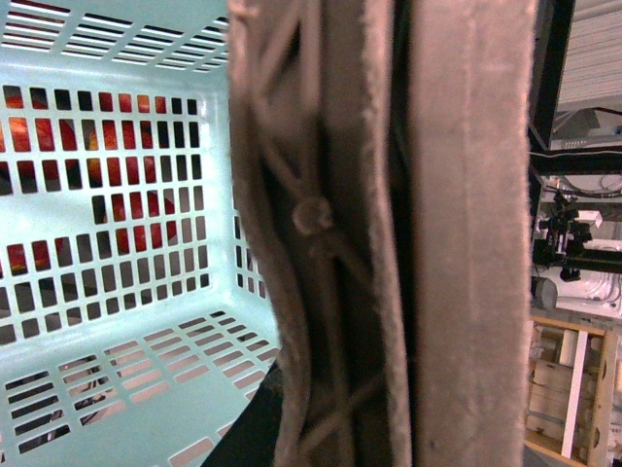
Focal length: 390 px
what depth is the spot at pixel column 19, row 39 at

around 19 cm

